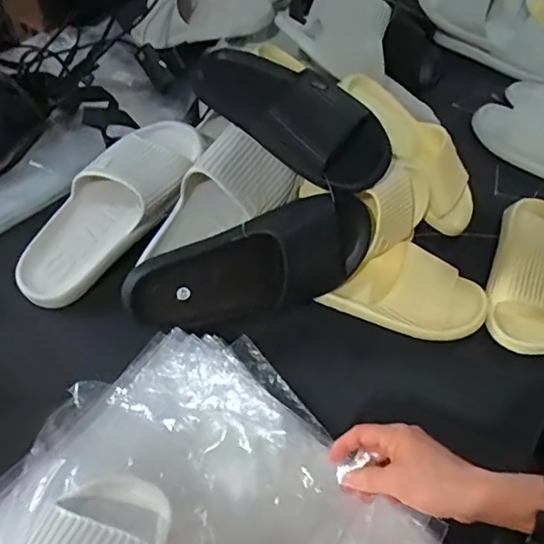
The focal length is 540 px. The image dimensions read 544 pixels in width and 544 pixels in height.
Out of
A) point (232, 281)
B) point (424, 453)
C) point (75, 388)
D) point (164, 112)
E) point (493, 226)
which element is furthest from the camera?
point (164, 112)

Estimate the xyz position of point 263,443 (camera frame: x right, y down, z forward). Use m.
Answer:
(-0.008, 0.159, 0.502)

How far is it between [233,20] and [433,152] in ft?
1.570

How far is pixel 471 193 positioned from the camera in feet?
2.563

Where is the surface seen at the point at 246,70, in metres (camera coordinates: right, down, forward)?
(-0.031, -0.250, 0.672)

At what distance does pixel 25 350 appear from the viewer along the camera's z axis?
595 mm

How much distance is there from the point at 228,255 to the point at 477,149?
52.4 cm

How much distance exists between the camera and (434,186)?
2.321ft

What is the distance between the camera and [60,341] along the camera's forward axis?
61.0 cm

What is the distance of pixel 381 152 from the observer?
0.626 m

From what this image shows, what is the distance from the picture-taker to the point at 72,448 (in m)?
0.453

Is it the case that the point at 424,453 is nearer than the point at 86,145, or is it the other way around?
the point at 424,453

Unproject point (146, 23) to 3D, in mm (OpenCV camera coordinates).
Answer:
(-231, -456, 995)

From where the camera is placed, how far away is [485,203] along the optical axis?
781 millimetres

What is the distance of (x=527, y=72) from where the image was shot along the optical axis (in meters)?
1.028

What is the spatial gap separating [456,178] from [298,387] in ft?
1.227

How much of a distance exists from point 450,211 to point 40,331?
0.529 metres

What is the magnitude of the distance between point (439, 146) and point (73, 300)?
51.0 centimetres

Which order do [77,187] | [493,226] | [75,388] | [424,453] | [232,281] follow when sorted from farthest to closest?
[493,226] → [77,187] → [232,281] → [75,388] → [424,453]

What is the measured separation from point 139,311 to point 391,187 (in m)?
0.334

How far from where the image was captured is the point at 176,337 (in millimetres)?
553

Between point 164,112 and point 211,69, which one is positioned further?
point 164,112

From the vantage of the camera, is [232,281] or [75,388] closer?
[75,388]
